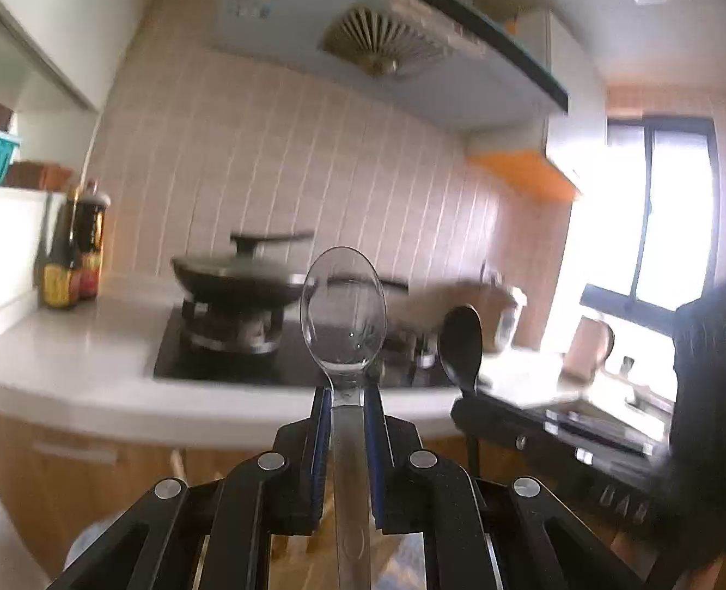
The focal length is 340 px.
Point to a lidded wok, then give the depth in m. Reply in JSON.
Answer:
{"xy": [241, 280], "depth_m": 0.551}

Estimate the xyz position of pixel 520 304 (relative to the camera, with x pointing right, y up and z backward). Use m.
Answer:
(0.559, -0.029, -1.093)

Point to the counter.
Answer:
[61, 357]

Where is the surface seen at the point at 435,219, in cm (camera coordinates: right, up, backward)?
(26.7, 27.8, -118.6)

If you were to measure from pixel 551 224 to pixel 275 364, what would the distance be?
1.370 m

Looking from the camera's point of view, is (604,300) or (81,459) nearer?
(81,459)

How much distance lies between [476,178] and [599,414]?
37.93 inches

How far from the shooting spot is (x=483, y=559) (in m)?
0.043

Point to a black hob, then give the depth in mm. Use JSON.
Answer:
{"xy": [241, 362], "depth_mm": 560}

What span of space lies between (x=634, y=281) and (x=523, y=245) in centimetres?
59.7

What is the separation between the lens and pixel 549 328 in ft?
4.447

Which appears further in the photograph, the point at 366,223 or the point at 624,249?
the point at 624,249

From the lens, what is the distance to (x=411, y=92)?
93.2 centimetres

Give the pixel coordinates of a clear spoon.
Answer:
(344, 310)

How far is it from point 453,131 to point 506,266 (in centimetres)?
63.2

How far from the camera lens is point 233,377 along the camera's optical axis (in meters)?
0.499

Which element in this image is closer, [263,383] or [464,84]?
[263,383]

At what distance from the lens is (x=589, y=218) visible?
1.326m

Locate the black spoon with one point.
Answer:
[462, 348]

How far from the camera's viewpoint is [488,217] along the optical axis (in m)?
1.297

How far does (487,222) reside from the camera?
130.0cm

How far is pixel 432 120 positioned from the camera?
1.079 metres
